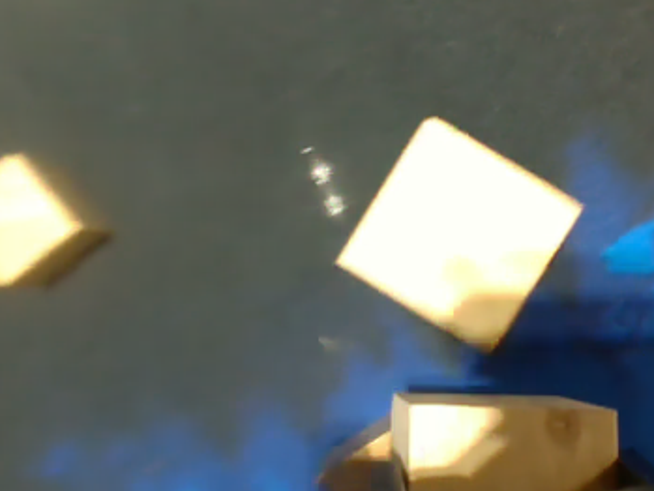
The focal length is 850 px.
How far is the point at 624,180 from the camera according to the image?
0.923 ft

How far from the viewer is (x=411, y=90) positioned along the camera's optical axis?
0.285m

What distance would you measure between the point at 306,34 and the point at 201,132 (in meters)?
0.048

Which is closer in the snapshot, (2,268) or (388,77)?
(2,268)

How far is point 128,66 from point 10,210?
2.50 inches

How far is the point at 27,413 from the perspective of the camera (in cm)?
29.5

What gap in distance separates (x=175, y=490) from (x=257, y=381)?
0.048 m

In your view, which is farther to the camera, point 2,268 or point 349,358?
point 349,358

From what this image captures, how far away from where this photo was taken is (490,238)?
0.236 meters

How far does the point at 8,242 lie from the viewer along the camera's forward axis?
0.264 meters

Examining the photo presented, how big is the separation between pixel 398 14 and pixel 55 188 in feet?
0.412

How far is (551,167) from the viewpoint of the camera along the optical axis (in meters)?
0.283

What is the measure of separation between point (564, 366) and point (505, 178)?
0.083 metres

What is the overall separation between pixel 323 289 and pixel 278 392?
0.127 ft

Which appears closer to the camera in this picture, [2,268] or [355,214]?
[2,268]

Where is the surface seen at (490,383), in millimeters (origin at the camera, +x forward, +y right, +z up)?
(285, 55, -47)

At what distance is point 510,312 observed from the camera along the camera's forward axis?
9.28 inches

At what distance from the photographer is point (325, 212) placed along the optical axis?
0.287 metres

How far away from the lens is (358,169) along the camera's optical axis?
0.286 m

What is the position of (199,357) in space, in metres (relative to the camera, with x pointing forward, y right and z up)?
(0.291, -0.044, -0.038)

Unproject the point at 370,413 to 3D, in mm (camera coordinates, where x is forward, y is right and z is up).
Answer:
(287, 15, -57)
